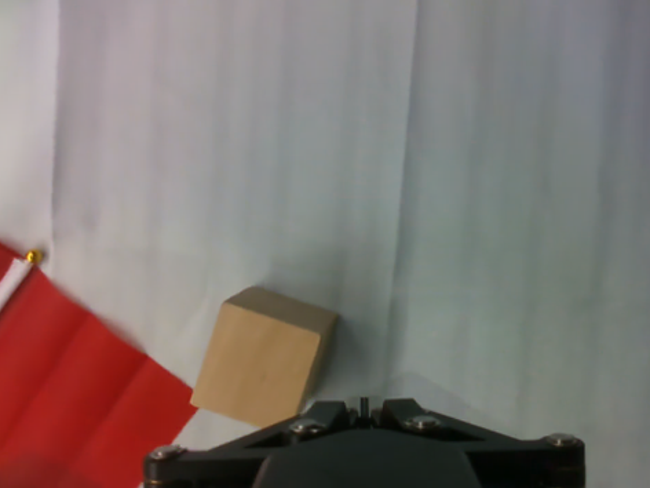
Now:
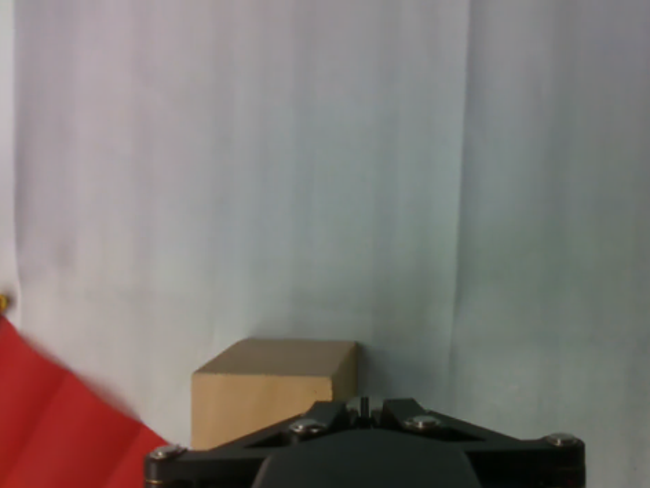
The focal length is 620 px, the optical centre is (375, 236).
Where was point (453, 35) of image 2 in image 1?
[403, 65]
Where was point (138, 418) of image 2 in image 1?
[145, 351]
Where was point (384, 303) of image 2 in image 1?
[343, 268]
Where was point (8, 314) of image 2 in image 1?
[42, 266]
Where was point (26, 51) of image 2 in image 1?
[67, 57]
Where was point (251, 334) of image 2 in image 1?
[237, 288]
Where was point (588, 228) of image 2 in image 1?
[498, 217]
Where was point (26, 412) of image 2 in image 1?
[54, 344]
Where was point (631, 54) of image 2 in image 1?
[534, 88]
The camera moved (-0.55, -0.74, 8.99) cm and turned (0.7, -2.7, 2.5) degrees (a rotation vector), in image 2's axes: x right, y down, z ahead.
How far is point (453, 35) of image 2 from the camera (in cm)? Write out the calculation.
Match in image 1: (403, 65)
Lens distortion: small
Corrected for the turn = (403, 65) rotated by (-0.7, 2.7, -2.5) degrees = (425, 71)
Disparity in y = 71 - 35 = 36 px
Pixels from centre = 71 - 236 = -165 px
Depth = (focal length * move down - pixels from centre * move ahead) / disparity = (620 * (-0.74) - (-165) * 8.99) / 36 = (-458.8 - (-1483.35)) / 36 = 1024.55 / 36 = 28.5 cm
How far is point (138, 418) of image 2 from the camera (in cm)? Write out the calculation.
Match in image 1: (145, 351)
Lens distortion: small
Corrected for the turn = (145, 351) rotated by (-0.7, 2.7, -2.5) degrees = (182, 366)
Disparity in y = 366 - 418 = -52 px
Pixels from centre = 366 - 236 = 130 px
Depth = (focal length * move down - pixels from centre * move ahead) / disparity = (620 * (-0.74) - 130 * 8.99) / (-52) = (-458.8 - 1168.7) / (-52) = -1627.5 / (-52) = 31.3 cm
